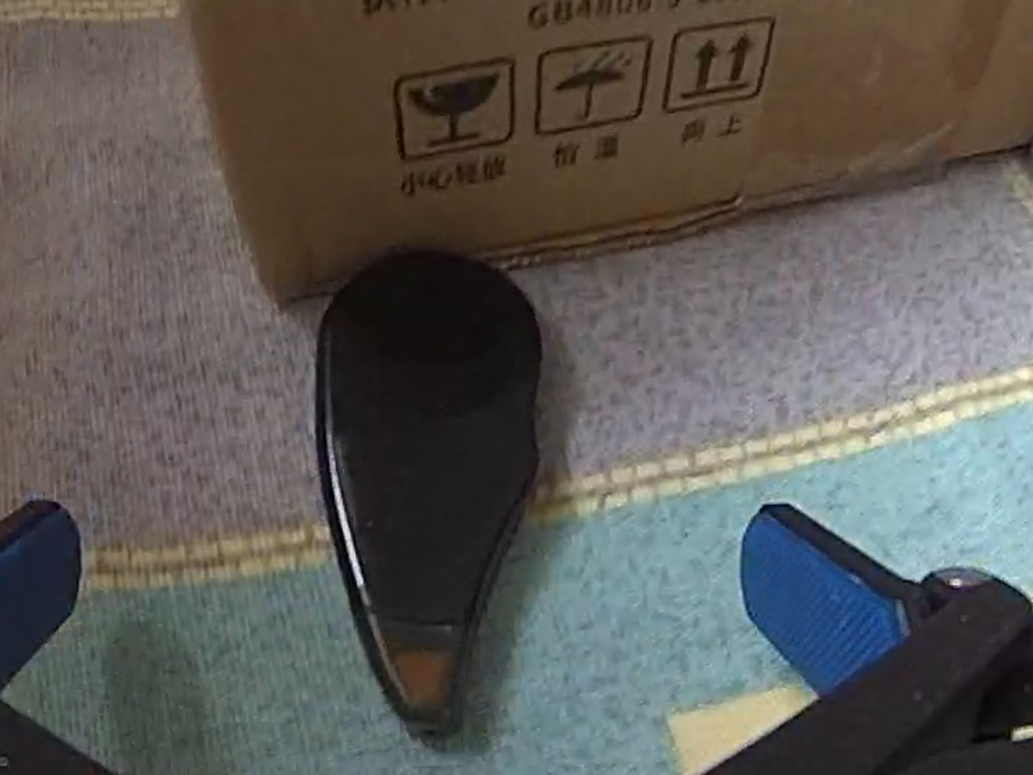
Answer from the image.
Q1. Would someone who claims the cardboard box located at column 701, row 28 lies left of the image centre be mistaken? Return JSON.
A1. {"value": "yes"}

Q2. Going by the picture, should the cardboard box located at column 701, row 28 be shifted left or right to make it less off-centre? Return JSON.
A2. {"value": "left"}

